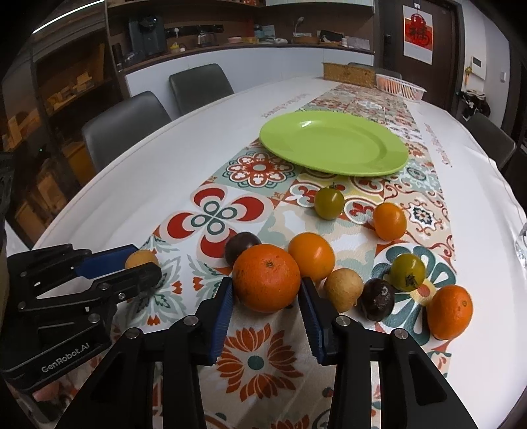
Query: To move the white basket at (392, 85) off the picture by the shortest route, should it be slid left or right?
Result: right
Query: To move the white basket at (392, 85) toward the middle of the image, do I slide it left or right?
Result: left
